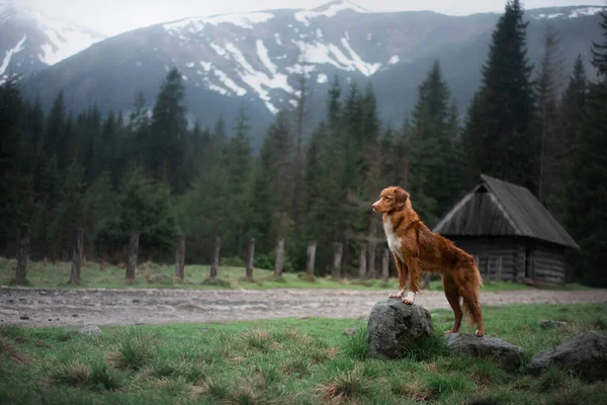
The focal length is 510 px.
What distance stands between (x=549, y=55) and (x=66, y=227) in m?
55.0

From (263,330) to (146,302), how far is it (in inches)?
253

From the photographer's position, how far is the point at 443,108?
65.0 meters

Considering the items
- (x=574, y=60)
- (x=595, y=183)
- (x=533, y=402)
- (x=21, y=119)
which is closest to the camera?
(x=533, y=402)

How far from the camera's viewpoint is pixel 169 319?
1114cm

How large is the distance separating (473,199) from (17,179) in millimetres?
33254

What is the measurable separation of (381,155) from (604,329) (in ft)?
131

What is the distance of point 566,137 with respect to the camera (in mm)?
55062

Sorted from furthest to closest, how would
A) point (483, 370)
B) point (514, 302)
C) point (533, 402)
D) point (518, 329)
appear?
point (514, 302) > point (518, 329) > point (483, 370) > point (533, 402)

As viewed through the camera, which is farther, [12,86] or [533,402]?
[12,86]

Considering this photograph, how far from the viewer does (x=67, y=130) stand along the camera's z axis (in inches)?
2992

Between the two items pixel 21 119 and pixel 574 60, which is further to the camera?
pixel 574 60

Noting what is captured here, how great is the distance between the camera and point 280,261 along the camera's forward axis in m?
25.8

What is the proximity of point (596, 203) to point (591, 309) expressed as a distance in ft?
110

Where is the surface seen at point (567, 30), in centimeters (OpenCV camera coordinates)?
(3404, -2215, 6644)

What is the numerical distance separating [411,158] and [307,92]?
1646cm

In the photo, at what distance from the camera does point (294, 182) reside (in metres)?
57.9

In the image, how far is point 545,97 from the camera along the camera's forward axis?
56.6 meters

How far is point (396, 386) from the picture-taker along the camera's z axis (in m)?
5.84

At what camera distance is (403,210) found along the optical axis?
7324mm

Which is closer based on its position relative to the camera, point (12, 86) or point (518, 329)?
point (518, 329)

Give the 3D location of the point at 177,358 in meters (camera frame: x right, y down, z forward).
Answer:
(-1.59, 1.97, 6.48)

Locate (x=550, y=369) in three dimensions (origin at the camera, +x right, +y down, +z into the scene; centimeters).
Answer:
(310, 208, 644)
